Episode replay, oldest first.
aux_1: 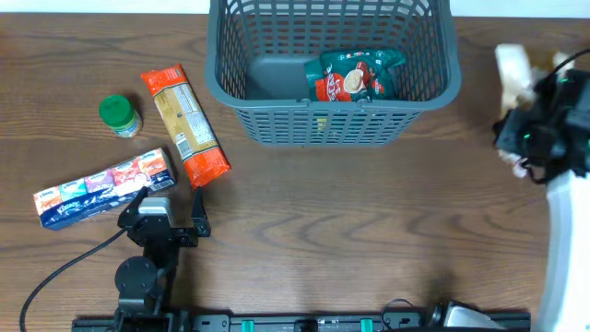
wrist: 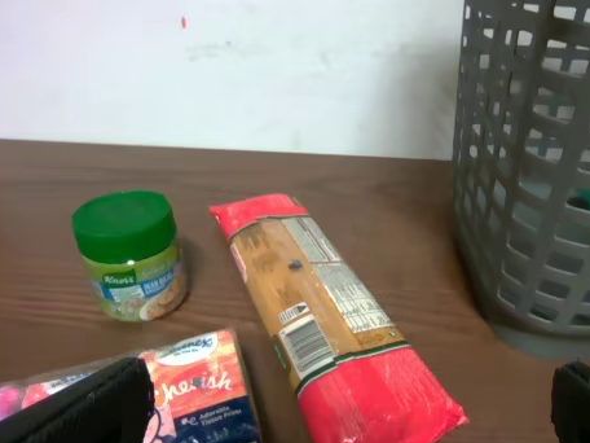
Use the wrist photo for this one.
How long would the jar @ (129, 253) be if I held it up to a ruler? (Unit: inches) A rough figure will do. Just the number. 4
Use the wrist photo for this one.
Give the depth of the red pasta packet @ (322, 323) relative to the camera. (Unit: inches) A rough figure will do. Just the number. 11
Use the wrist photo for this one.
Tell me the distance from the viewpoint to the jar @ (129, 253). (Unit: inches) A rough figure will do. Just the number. 11
